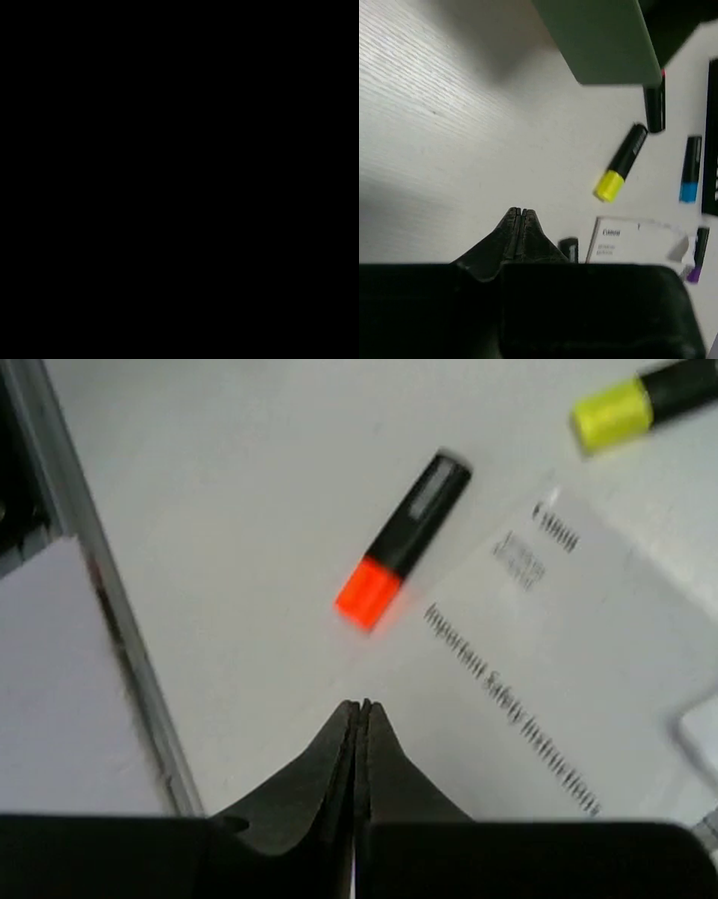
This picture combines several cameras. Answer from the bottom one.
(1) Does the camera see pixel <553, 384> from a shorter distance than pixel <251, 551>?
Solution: Yes
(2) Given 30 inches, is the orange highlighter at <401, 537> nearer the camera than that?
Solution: Yes
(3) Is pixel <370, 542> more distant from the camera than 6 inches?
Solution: Yes
